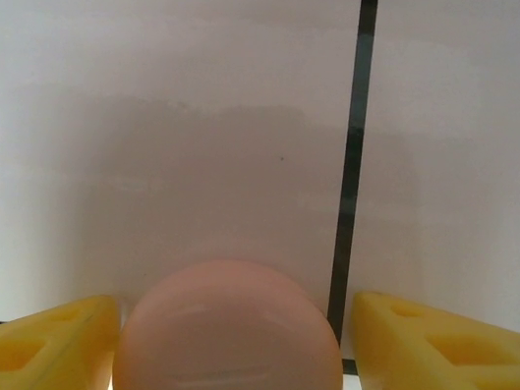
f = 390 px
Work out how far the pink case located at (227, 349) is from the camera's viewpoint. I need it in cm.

7.5 centimeters

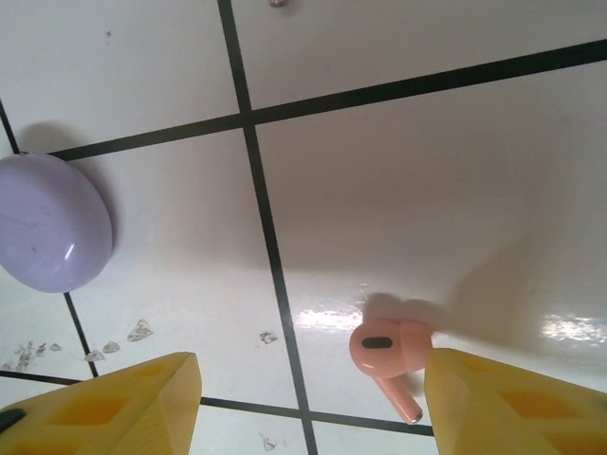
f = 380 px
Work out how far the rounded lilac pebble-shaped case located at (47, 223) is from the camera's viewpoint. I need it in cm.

12.2 centimeters

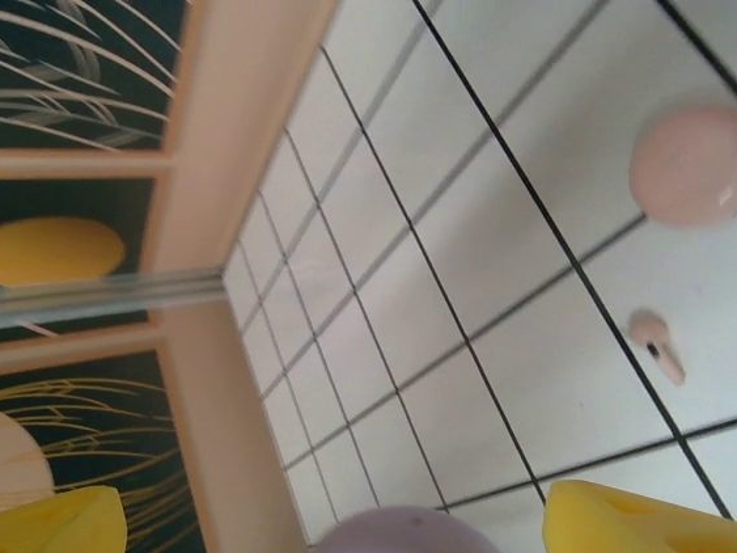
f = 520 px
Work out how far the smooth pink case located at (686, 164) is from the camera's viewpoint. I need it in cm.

21.4 centimeters

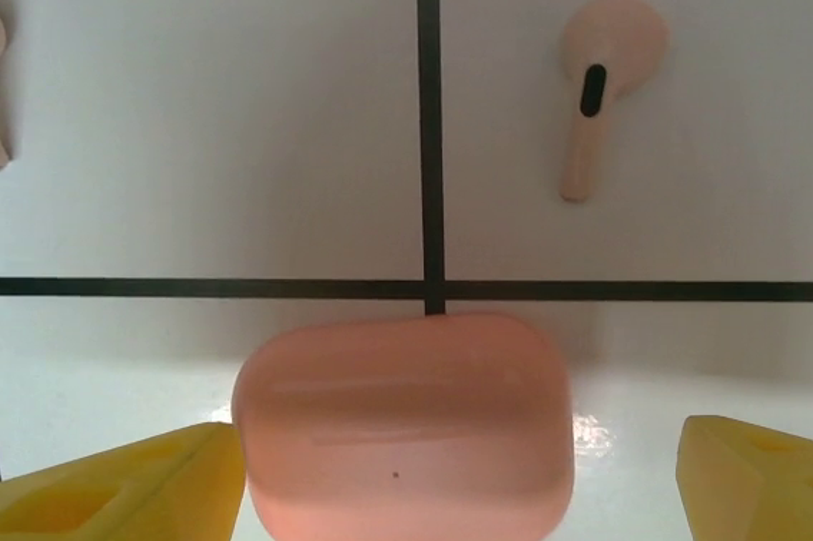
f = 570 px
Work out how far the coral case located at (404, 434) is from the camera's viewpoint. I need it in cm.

9.2 centimeters

